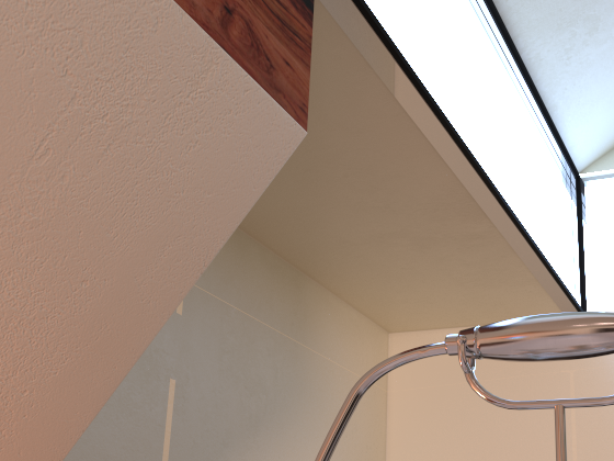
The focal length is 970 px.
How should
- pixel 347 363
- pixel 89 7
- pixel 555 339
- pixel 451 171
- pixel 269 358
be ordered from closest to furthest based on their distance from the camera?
pixel 555 339 < pixel 89 7 < pixel 451 171 < pixel 269 358 < pixel 347 363

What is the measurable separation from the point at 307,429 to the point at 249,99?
199 cm

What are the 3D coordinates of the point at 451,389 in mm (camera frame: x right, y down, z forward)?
(579, 636, 3879)

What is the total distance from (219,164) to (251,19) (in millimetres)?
220

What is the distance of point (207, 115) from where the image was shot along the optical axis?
4.70ft

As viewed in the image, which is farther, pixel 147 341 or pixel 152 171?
pixel 147 341

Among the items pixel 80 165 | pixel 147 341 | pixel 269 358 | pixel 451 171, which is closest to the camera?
pixel 80 165

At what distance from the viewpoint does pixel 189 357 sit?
266 centimetres

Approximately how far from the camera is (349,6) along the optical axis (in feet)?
6.34

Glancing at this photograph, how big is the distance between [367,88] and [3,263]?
44.7 inches

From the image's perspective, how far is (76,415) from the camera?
1.53 m

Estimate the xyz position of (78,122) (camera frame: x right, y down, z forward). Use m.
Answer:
(-0.30, -0.14, 1.27)

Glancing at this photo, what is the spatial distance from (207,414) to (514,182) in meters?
1.24

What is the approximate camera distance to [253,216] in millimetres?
2934

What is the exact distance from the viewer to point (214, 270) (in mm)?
2854

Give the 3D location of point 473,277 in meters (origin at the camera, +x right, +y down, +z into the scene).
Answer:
(0.57, 0.16, 3.38)

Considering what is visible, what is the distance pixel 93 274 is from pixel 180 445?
4.11ft

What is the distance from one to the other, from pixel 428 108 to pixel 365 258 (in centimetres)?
103

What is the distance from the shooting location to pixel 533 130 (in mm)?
3539

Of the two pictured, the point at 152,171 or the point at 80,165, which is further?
the point at 152,171

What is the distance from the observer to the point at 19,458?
4.88ft

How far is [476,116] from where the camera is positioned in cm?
282

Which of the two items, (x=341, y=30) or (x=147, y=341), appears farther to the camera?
(x=341, y=30)
